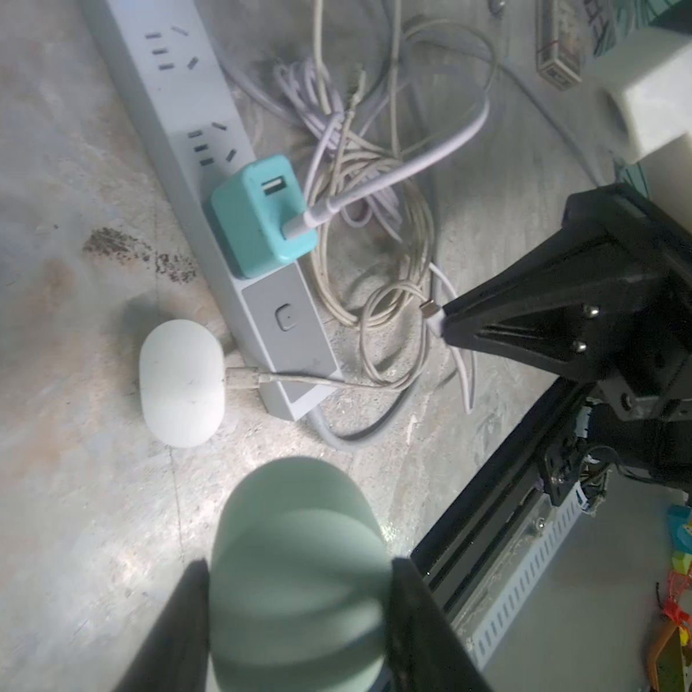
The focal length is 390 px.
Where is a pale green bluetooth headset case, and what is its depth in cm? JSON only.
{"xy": [295, 540], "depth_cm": 8.0}
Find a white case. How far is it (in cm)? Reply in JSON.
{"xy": [182, 383], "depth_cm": 18.4}
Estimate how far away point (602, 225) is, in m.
0.183
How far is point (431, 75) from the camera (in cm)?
32.6
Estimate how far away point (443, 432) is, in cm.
33.5
